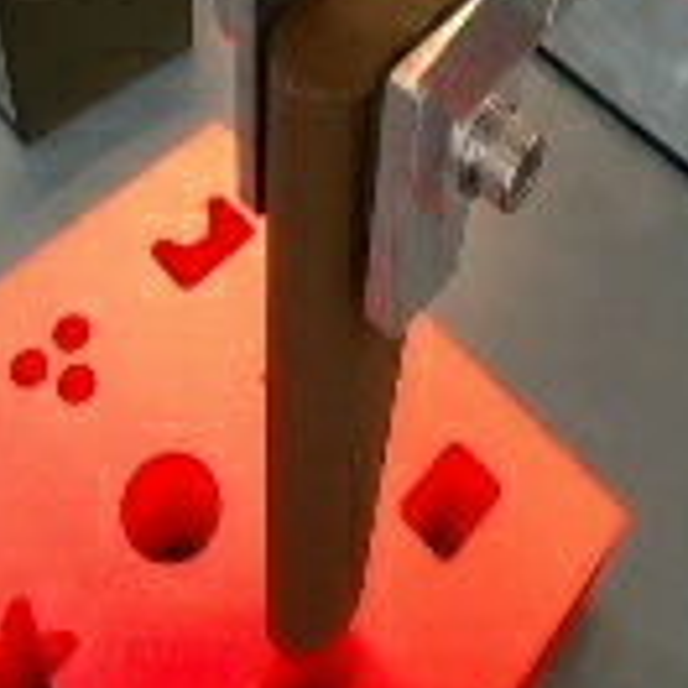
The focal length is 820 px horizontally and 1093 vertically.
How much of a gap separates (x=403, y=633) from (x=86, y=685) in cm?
10.3

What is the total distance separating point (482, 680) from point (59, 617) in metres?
0.138

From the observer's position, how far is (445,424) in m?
0.314

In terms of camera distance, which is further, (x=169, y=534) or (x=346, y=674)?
(x=169, y=534)

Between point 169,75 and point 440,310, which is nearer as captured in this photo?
point 440,310

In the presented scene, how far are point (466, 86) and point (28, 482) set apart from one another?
8.82 inches

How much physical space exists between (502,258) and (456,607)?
0.191 meters

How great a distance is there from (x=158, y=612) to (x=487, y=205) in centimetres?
26.3

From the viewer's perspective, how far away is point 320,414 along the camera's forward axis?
16.1cm

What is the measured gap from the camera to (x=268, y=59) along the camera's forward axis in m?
0.124

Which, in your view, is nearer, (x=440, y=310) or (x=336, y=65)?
(x=336, y=65)

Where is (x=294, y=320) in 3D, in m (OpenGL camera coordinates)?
(-0.009, 0.003, -0.147)

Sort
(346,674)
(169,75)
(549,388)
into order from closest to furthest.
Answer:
(346,674), (549,388), (169,75)

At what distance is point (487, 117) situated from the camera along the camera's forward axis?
10.8 centimetres

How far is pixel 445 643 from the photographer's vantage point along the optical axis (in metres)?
0.269

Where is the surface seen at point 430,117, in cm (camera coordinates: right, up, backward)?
(1.1, 2.2, -10.8)

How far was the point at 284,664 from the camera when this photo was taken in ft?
0.876

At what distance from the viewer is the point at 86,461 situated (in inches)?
11.36

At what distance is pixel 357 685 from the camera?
25.9 centimetres

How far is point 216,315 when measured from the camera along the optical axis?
328 millimetres

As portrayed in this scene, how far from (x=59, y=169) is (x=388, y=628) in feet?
0.900

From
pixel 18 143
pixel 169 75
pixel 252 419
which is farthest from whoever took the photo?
pixel 169 75

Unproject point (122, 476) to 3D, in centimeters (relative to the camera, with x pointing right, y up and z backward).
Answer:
(-7.9, -3.6, -28.7)
